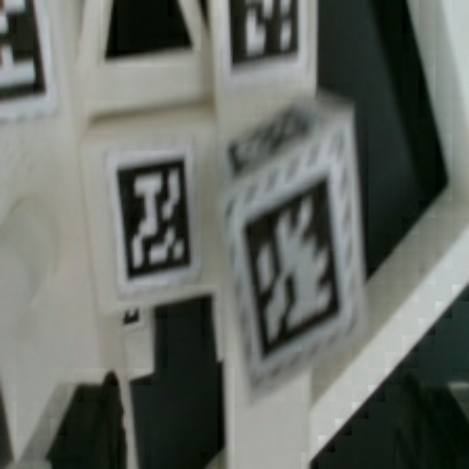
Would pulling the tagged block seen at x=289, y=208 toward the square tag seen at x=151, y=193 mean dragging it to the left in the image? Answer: yes
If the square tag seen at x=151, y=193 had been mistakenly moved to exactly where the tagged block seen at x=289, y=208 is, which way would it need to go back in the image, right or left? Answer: left
